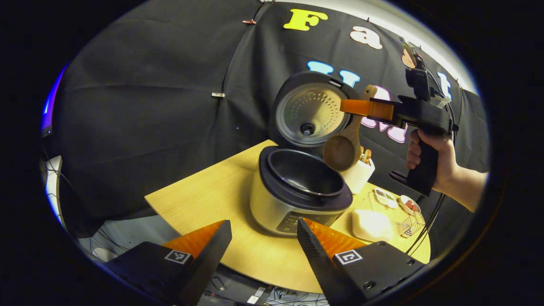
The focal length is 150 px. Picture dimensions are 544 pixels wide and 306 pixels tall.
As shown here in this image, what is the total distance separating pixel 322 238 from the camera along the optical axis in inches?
3.92

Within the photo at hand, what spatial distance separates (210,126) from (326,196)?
0.91m

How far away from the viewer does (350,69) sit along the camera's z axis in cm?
68.7

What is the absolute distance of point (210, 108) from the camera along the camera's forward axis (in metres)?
0.87

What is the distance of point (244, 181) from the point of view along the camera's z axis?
1.564ft

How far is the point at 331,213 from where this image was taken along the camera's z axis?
24.8 cm

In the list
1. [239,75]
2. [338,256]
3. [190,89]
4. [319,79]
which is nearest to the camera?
[338,256]

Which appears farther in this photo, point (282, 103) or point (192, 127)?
point (192, 127)

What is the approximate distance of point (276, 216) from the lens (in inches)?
9.99

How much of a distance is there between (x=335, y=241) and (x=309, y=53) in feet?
3.44

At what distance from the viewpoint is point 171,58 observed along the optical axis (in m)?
0.44

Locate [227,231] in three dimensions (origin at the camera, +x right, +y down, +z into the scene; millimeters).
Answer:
(-44, 91, 127)

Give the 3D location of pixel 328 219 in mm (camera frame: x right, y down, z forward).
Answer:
(115, 150, 258)

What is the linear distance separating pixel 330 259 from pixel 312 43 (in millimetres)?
1121

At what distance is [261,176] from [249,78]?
0.86 m

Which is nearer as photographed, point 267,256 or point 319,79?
point 267,256

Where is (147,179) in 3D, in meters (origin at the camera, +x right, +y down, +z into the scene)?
(-0.679, 0.164, 0.600)

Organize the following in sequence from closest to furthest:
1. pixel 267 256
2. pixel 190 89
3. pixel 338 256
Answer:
pixel 338 256 → pixel 267 256 → pixel 190 89

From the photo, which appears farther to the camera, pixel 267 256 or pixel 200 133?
pixel 200 133

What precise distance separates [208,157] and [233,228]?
0.85 meters

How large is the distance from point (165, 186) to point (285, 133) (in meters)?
0.82

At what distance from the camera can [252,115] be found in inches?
36.67

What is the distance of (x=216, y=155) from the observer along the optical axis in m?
1.05
